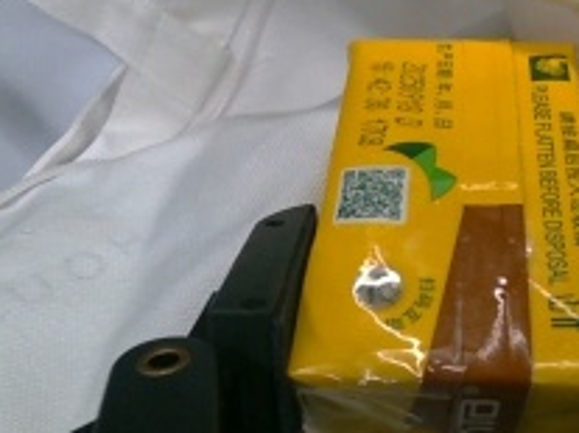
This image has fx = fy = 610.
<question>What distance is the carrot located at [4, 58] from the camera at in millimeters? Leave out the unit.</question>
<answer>not in this picture</answer>
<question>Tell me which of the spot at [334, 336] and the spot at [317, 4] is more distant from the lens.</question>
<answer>spot at [317, 4]</answer>
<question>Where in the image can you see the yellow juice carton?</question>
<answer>[462, 280]</answer>
